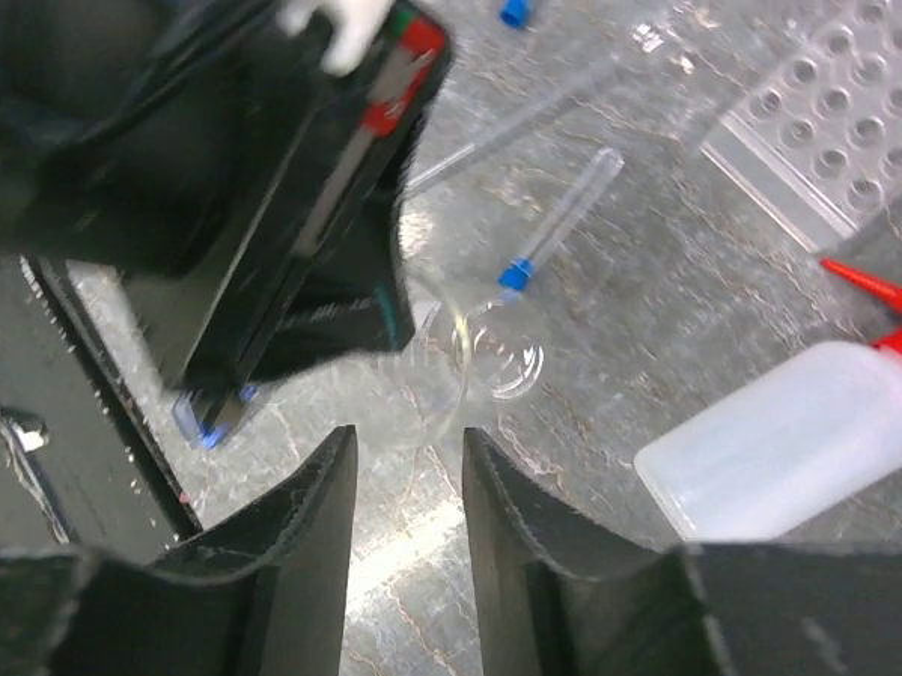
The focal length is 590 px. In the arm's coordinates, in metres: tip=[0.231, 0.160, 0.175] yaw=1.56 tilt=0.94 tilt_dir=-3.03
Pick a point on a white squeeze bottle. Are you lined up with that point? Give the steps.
White squeeze bottle: at (800, 440)
Where the gripper would land if it went straight down: (466, 422)
Gap right in the picture ≈ 0.139 m
Gap up in the picture ≈ -0.005 m
Picture right, in the arm's axes = (cos(yaw), sin(yaw)) = (cos(1.56), sin(1.56)) = (0.011, 1.000)
Picture up, in the arm's axes = (-sin(yaw), cos(yaw)) = (-1.000, 0.011)
Move = gap right × picture right + gap up × picture up = 0.139 × (0.011, 1.000) + (-0.005) × (-1.000, 0.011) = (0.007, 0.139) m
Goal = tip + move = (0.231, 0.160) + (0.007, 0.139) = (0.238, 0.299) m
Distance to move = √(0.007² + 0.139²) = 0.139 m
Lined up (within 0.02 m)? 0.139 ≥ 0.02, so no
